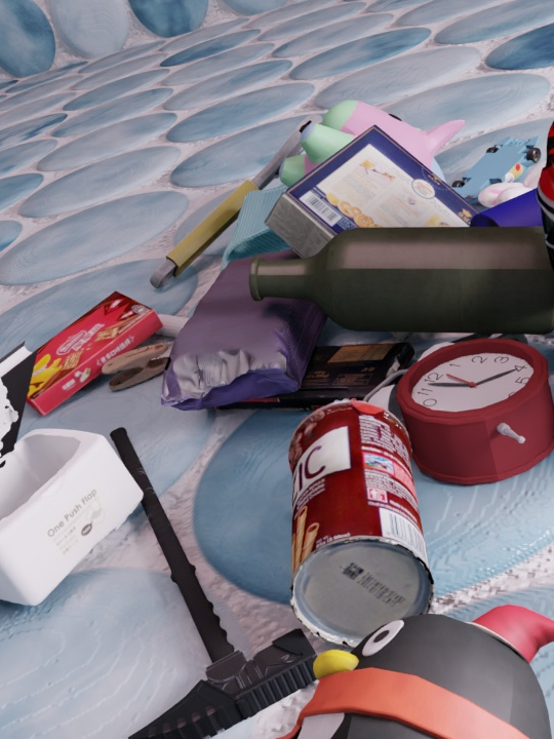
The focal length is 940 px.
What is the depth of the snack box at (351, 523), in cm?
49.4
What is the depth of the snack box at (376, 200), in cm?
75.6
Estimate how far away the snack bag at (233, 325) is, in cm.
72.3
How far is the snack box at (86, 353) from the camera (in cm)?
84.5
